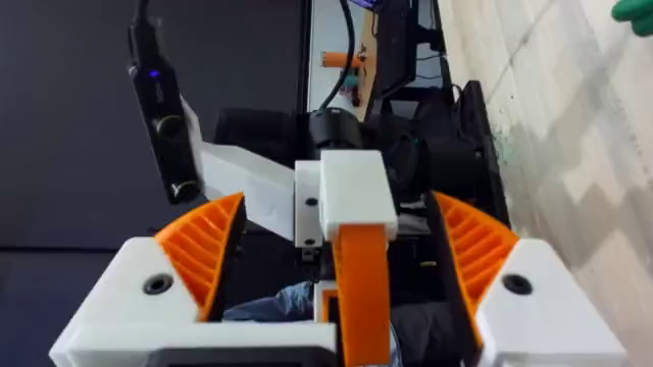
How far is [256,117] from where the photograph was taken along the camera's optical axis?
0.300m

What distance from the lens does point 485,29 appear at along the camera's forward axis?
1.200 feet

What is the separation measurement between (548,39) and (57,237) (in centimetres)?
168.9

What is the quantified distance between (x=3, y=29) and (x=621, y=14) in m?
2.114

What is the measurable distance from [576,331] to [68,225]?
170.7 cm

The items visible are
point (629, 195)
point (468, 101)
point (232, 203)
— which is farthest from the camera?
point (468, 101)

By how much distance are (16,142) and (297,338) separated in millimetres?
1868

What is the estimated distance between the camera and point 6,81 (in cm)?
152.1

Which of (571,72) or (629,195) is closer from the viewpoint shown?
(629,195)

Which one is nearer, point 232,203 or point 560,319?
point 560,319

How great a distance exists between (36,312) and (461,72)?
167.9 cm

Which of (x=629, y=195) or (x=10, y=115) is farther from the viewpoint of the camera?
(x=10, y=115)

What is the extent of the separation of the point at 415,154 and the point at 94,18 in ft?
5.810

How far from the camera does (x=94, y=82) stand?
4.985ft

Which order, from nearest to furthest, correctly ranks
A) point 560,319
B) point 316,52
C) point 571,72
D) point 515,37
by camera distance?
1. point 560,319
2. point 571,72
3. point 515,37
4. point 316,52

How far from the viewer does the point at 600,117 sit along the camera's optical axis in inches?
8.83

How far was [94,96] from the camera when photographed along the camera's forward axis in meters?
1.509

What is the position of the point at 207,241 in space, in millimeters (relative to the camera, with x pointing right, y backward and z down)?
(-44, -133, 22)

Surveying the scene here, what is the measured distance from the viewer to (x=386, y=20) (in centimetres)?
78.1

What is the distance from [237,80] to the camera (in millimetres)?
1589

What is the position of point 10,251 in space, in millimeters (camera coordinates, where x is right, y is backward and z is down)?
(-1212, -1410, 277)

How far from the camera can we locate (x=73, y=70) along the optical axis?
1.528m

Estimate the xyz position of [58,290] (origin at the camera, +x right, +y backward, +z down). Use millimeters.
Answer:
(-1013, -1385, 417)
